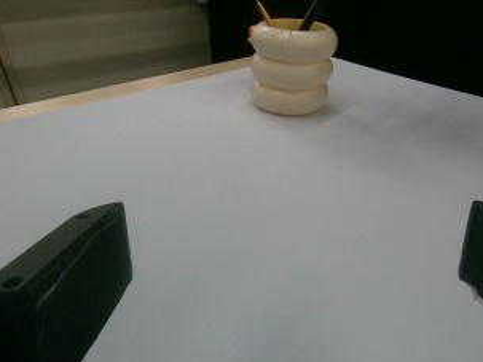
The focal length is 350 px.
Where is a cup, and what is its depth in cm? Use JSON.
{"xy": [290, 64], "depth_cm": 39.4}
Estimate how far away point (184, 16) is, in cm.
173.7
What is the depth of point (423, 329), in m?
0.197
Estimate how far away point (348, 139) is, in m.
0.390
